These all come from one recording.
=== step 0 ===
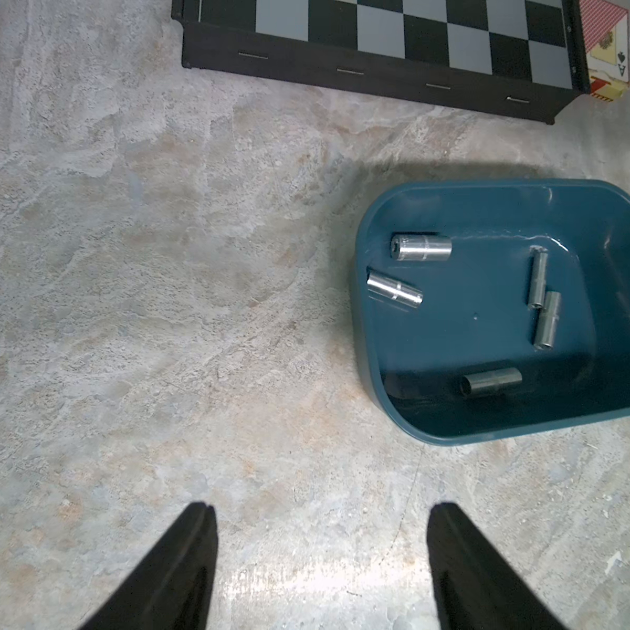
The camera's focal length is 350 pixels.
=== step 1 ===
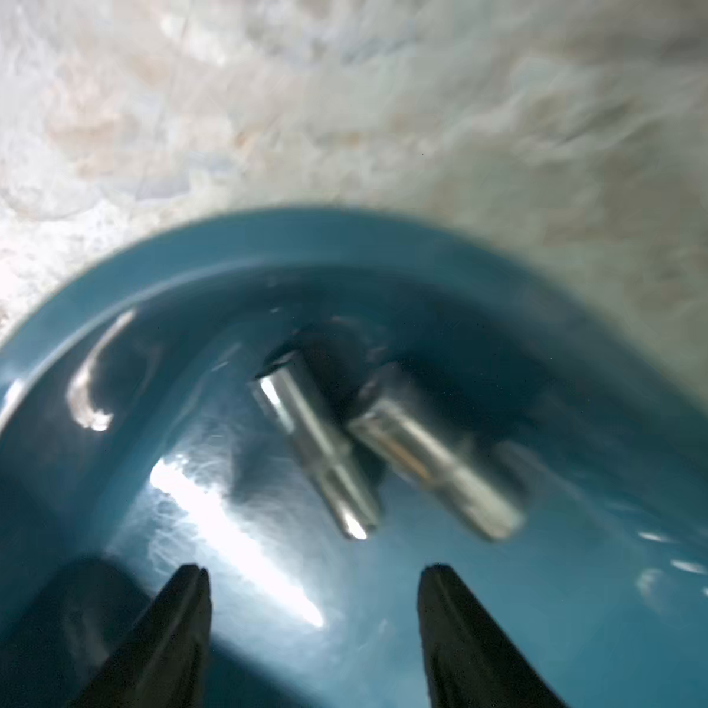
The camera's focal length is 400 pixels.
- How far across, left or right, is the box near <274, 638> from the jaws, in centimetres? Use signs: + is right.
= -1.3
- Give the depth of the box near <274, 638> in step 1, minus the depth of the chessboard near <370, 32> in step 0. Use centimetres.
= -15.6
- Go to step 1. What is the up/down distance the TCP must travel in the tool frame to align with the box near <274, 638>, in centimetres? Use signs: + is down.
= +4.6
